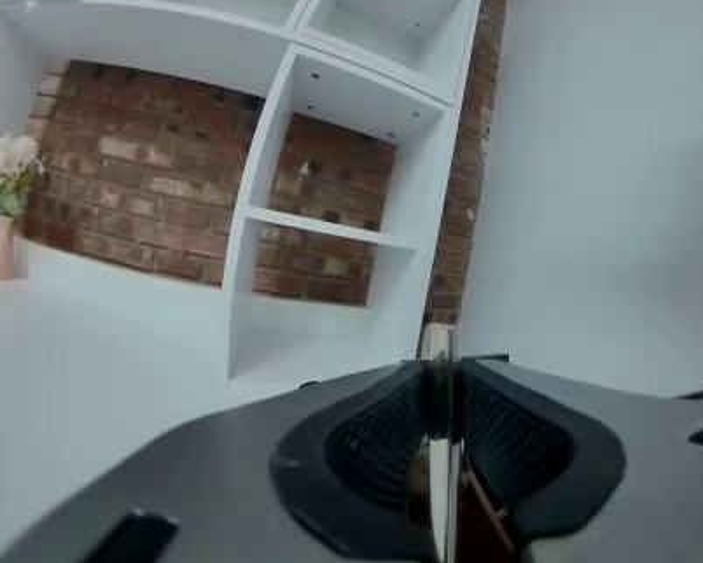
### Can you tell how far the spot at [560, 296] is from the camera? (in centimeters)
47.5 cm

### Tell me the distance from the camera to the spot at [551, 100]. (in centimeters)
47.1 cm

### I'm trying to tell which is farther from the camera, the spot at [658, 186] or the spot at [415, 37].
the spot at [415, 37]

### Distance of the spot at [224, 163] from the lens? (in centimeters)
59.9 cm

### If I'm looking through this camera, how far away is the spot at [518, 142]? (in centimeters)
59.2 cm

### Give an estimate of the distance between the spot at [518, 142] and the spot at [560, 296]. (in centimeters)
47.2 cm

### What's the depth of the spot at [369, 151] in this frame? (in centimeters)
64.8 cm

### Taking depth into account, what's the distance between the spot at [369, 151] and the spot at [551, 100]? (in centimeters)
54.2 cm

